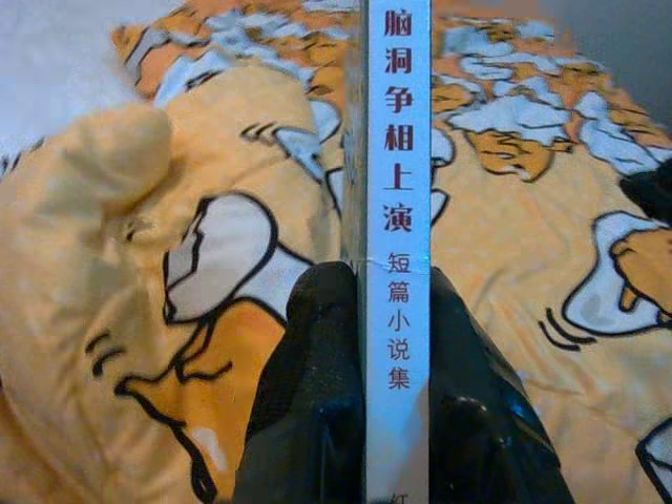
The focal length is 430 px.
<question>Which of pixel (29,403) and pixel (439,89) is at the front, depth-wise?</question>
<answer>Closer: pixel (29,403)</answer>
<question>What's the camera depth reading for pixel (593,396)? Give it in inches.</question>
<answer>12.7 inches from the camera.</answer>
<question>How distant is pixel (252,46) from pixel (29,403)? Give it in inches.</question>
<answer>Straight line: 26.5 inches.</answer>
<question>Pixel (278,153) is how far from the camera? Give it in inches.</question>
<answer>About 15.8 inches from the camera.</answer>
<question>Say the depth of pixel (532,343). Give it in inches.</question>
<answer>About 13.5 inches from the camera.</answer>
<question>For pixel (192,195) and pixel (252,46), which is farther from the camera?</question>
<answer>Pixel (252,46).</answer>
